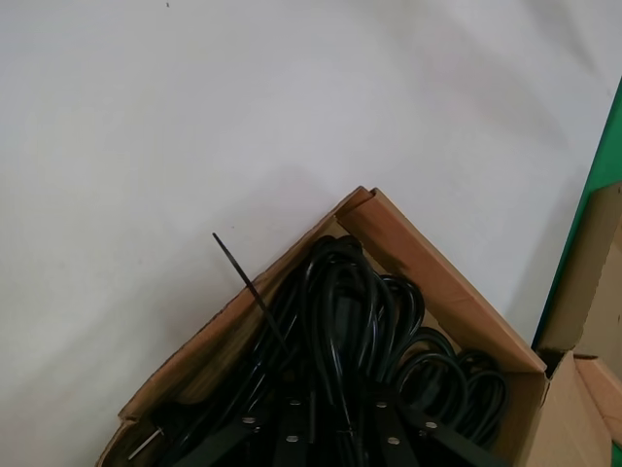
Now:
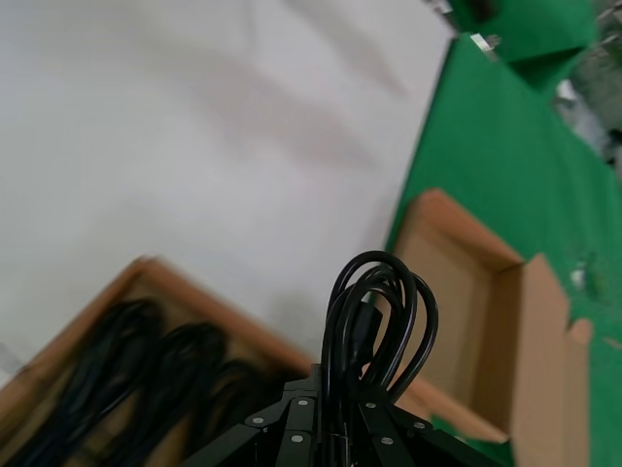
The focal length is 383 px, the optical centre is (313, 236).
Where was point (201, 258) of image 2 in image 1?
hidden
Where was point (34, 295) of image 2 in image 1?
[236, 212]
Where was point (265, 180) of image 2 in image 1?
[455, 136]
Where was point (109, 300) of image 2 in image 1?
[319, 230]
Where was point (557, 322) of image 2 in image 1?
out of view
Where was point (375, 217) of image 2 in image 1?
[560, 200]
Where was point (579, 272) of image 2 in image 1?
out of view
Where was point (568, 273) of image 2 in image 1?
out of view
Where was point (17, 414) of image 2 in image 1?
[224, 335]
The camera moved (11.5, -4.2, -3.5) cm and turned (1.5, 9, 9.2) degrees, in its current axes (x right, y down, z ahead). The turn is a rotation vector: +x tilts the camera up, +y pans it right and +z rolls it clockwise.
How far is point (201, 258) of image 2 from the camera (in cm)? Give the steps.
In image 1: hidden, so can't triangulate
Depth ≈ 35.4 cm
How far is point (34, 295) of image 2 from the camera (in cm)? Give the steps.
In image 1: (236, 212)
Lens distortion: small
Corrected for the turn = (236, 212) rotated by (-1.5, -9, -9.2) degrees = (169, 239)
Disparity in x = 169 − 34 = 135 px
Pixels from centre = 169 − 313 = -144 px
Depth = (focal length × move right − pixels from centre × move ahead) ÷ disparity = (383 × 11.5 − (-144) × (-3.5)) ÷ 135 = (4404.5 − 504) ÷ 135 = 3900.5 ÷ 135 = 28.9 cm
